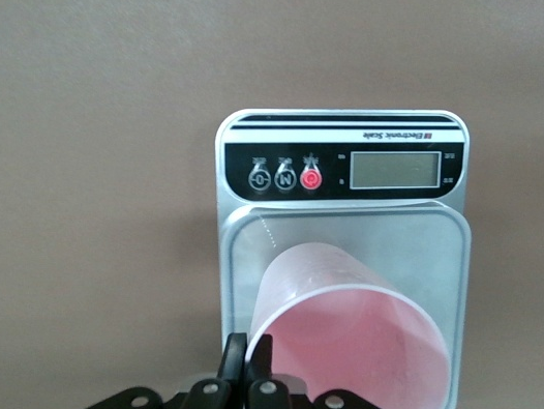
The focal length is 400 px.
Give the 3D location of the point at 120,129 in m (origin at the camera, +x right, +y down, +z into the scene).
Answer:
(-0.088, -0.043, 0.234)

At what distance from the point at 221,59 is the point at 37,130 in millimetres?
114

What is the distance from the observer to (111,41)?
225 millimetres

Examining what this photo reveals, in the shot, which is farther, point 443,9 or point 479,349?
point 479,349

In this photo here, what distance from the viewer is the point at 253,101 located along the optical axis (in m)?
0.238

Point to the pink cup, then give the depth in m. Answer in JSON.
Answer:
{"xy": [353, 340], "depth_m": 0.206}

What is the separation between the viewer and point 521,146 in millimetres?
258

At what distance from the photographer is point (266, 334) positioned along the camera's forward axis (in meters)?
0.157

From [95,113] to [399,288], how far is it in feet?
0.668

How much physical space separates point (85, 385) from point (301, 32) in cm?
26.2

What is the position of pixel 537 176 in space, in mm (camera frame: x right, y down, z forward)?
(176, -19, 263)

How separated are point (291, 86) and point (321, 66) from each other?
0.070 feet

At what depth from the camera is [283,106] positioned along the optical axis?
24.0cm

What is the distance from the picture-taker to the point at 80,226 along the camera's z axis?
0.242 m

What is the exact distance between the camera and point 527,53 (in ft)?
0.811

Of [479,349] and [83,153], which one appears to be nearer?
[83,153]

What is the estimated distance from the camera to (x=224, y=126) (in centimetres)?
22.1

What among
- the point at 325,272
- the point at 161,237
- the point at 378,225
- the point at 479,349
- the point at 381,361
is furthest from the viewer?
the point at 479,349
